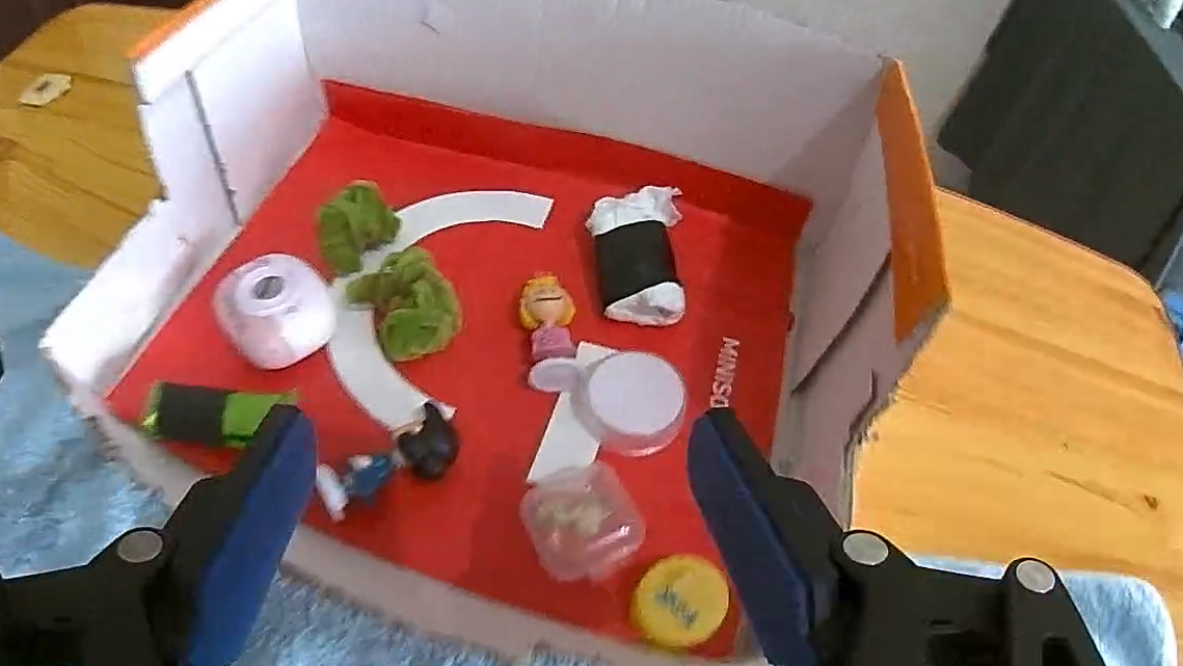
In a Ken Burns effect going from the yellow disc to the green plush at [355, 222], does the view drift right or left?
left
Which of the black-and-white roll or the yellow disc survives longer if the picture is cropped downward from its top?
the yellow disc
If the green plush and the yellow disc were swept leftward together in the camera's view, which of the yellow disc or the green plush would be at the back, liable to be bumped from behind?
the yellow disc
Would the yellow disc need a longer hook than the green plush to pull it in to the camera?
no
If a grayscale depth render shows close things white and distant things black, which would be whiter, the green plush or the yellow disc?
the yellow disc
